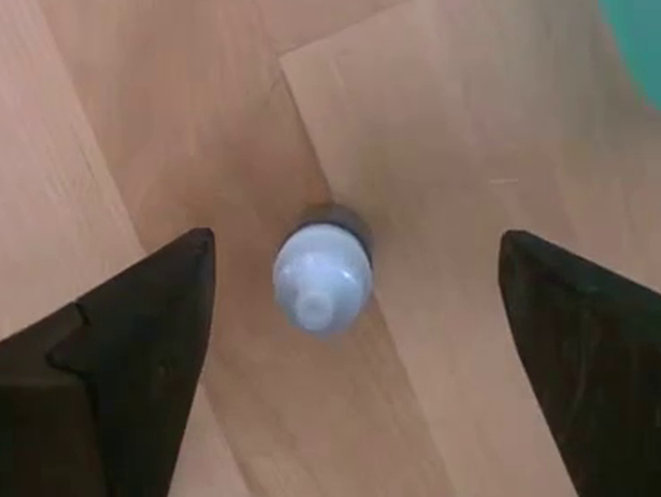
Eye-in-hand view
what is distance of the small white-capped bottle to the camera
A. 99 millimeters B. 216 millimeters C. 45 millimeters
A. 99 millimeters
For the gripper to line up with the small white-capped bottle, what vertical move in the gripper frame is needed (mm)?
Up by 5 millimeters
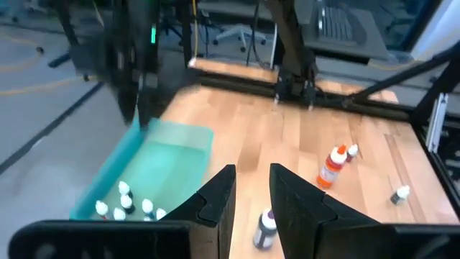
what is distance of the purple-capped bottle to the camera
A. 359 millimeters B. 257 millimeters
A. 359 millimeters
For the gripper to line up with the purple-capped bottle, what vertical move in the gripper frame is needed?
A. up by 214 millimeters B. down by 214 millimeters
B. down by 214 millimeters
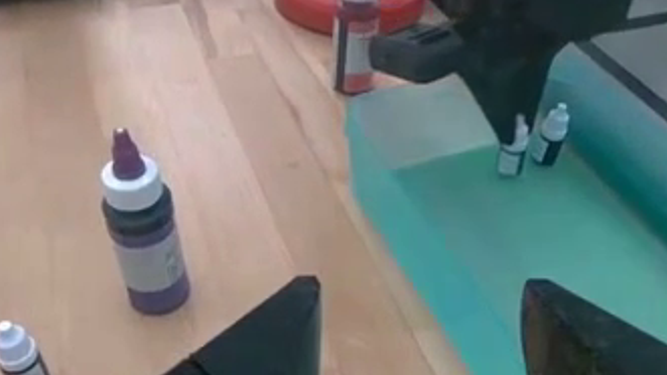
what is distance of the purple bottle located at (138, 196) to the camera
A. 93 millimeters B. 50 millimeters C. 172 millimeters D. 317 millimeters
D. 317 millimeters
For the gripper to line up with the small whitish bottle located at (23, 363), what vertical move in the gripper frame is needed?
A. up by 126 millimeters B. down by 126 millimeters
B. down by 126 millimeters
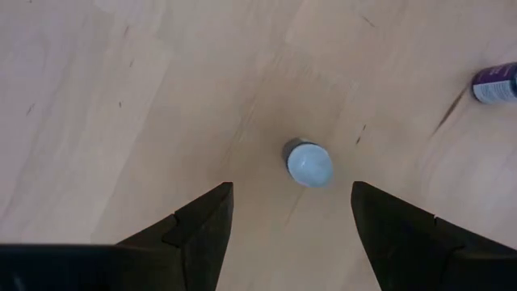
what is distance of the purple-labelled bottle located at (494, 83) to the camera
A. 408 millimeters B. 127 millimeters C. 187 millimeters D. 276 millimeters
B. 127 millimeters
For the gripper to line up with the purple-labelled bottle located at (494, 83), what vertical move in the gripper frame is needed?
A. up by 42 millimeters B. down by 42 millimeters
A. up by 42 millimeters
